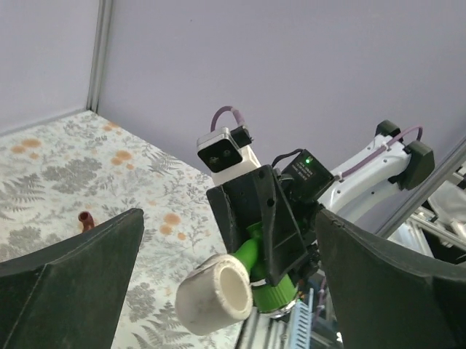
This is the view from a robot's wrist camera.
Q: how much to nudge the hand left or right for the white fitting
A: left by 0.7 centimetres
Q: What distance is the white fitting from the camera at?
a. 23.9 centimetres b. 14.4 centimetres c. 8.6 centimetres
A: b.
